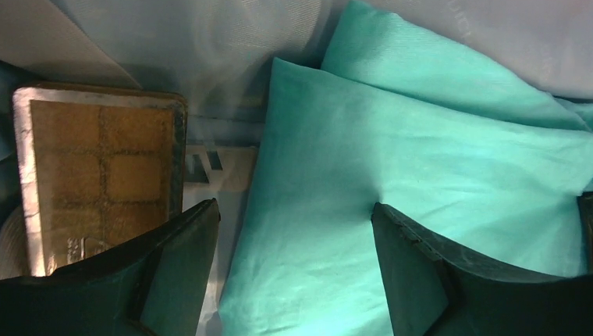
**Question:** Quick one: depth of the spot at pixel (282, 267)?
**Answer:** approx. 0.148 meters

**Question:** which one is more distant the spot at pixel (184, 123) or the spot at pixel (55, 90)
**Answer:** the spot at pixel (184, 123)

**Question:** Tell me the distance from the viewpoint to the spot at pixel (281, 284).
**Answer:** approx. 0.152 meters

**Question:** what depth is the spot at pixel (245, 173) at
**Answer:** approx. 0.160 meters

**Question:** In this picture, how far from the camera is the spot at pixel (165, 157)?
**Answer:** approx. 0.128 meters

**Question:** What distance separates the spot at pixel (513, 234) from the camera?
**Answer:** approx. 0.195 meters

